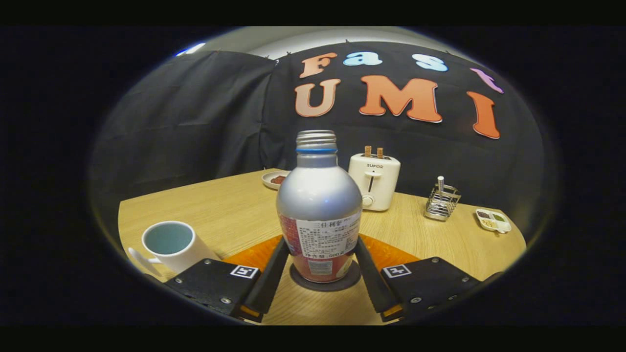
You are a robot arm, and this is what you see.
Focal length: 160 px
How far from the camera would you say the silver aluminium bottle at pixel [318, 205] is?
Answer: around 96 mm
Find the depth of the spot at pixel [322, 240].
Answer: around 104 mm
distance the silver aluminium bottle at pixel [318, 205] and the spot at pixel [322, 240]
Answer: around 31 mm
